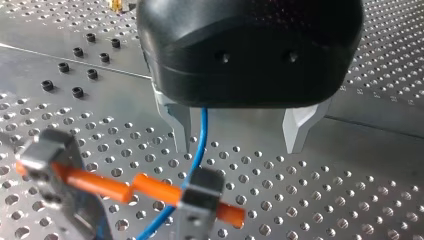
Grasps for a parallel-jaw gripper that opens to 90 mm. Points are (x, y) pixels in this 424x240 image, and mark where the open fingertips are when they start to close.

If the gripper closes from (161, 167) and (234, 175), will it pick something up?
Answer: Yes

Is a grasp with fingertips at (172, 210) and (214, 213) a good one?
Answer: No

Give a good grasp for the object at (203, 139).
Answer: [[181, 159], [218, 163]]

